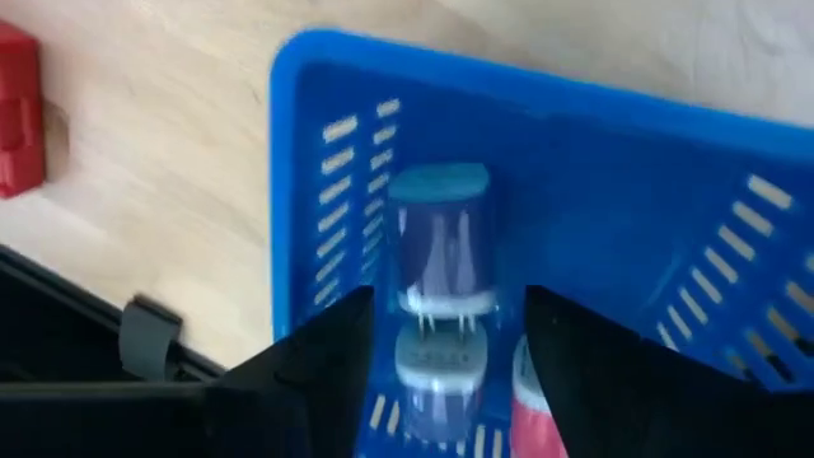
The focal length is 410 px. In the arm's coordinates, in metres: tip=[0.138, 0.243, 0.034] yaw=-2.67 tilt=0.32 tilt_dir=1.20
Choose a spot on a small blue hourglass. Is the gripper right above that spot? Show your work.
Small blue hourglass: at (439, 260)
Spot straight below the gripper: (448, 300)
Gap right in the picture ≈ -0.004 m
Gap up in the picture ≈ 0.012 m
Picture right, in the arm's axes = (cos(yaw), sin(yaw)) = (cos(-2.67), sin(-2.67)) = (-0.891, -0.454)
Picture up, in the arm's axes = (-sin(yaw), cos(yaw)) = (0.454, -0.891)
Move = gap right * picture right + gap up * picture up = -0.004 * (-0.891, -0.454) + 0.012 * (0.454, -0.891) = (0.009, -0.009) m
New position = tip + move = (0.138, 0.243) + (0.009, -0.009) = (0.147, 0.234) m
Length of the move = sqrt(0.009^2 + (-0.009)^2) = 0.013 m
Lined up (within 0.02 m)? 0.013 < 0.02, so yes
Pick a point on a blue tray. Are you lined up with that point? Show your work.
Blue tray: at (611, 167)
Spot straight below the gripper: (448, 300)
Gap right in the picture ≈ 0.039 m
Gap up in the picture ≈ 0.026 m
Picture right, in the arm's axes = (cos(yaw), sin(yaw)) = (cos(-2.67), sin(-2.67)) = (-0.891, -0.454)
Picture up, in the arm's axes = (-sin(yaw), cos(yaw)) = (0.454, -0.891)
Move = gap right * picture right + gap up * picture up = 0.039 * (-0.891, -0.454) + 0.026 * (0.454, -0.891) = (-0.023, -0.041) m
New position = tip + move = (0.138, 0.243) + (-0.023, -0.041) = (0.115, 0.202) m
Length of the move = sqrt((-0.023)^2 + (-0.041)^2) = 0.047 m
Lined up (within 0.02 m)? 0.047 >= 0.02, so no
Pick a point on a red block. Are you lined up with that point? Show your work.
Red block: at (19, 116)
Spot straight below the gripper: (448, 300)
Gap right in the picture ≈ -0.163 m
Gap up in the picture ≈ 0.028 m
Picture right, in the arm's axes = (cos(yaw), sin(yaw)) = (cos(-2.67), sin(-2.67)) = (-0.891, -0.454)
Picture up, in the arm's axes = (-sin(yaw), cos(yaw)) = (0.454, -0.891)
Move = gap right * picture right + gap up * picture up = -0.163 * (-0.891, -0.454) + 0.028 * (0.454, -0.891) = (0.158, 0.049) m
New position = tip + move = (0.138, 0.243) + (0.158, 0.049) = (0.296, 0.292) m
Length of the move = sqrt(0.158^2 + 0.049^2) = 0.165 m
Lined up (within 0.02 m)? 0.165 >= 0.02, so no
